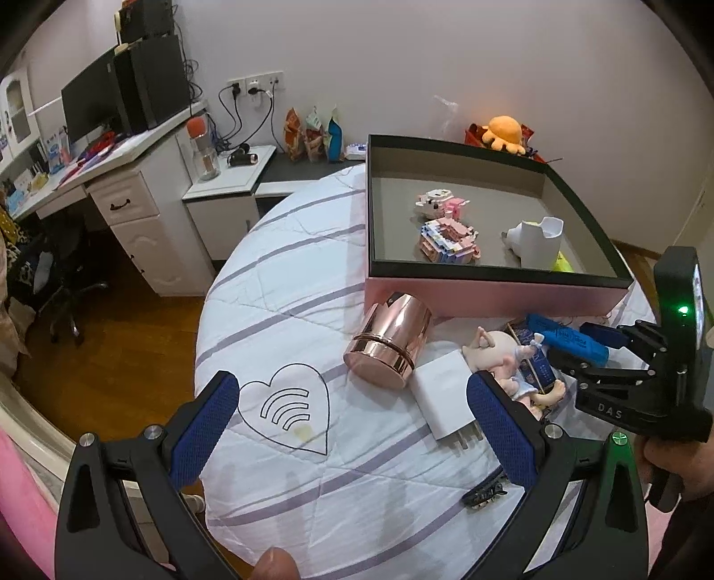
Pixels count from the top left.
Of point (x=473, y=309) and point (x=326, y=209), the shallower in depth is point (x=473, y=309).
Of point (x=396, y=101) and point (x=426, y=64), the shallower in depth is point (x=426, y=64).
Of point (x=515, y=268) and point (x=354, y=269), the shallower in depth is point (x=515, y=268).
